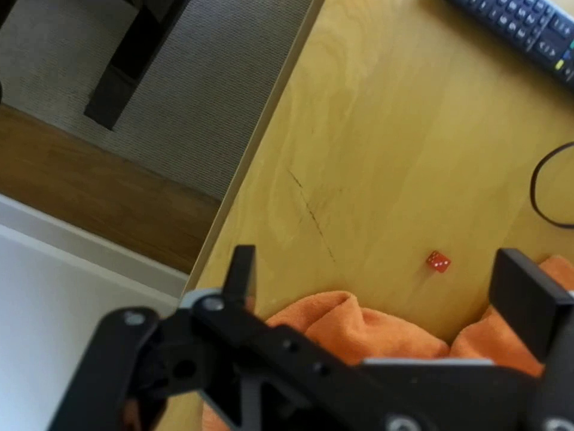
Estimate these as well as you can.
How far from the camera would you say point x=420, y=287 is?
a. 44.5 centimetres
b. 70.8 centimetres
a

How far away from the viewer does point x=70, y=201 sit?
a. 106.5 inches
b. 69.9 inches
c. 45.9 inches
c

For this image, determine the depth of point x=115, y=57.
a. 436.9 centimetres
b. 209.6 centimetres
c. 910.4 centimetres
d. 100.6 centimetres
d

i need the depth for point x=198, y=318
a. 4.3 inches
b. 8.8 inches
a

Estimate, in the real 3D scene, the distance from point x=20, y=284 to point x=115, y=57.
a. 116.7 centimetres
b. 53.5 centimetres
b

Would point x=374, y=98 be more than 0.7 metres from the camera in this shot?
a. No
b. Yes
a

